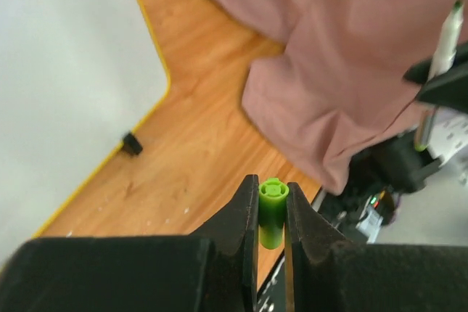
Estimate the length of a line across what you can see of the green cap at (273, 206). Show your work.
Real size: about 3.0 cm
Opposite edges: (272, 249), (274, 178)
Apparent size = sqrt((274 - 272)^2 + (249 - 178)^2) = 71 px
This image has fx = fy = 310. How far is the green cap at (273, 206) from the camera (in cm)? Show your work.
Distance from the camera = focal length * real size / apparent size = 310 * 3.0 / 71 = 13.1 cm
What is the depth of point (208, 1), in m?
0.546
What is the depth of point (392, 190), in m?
0.472
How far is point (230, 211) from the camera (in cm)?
10.0
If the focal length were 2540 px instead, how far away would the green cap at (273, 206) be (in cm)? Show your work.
Distance from the camera = focal length * real size / apparent size = 2540 * 3.0 / 71 = 107.3 cm
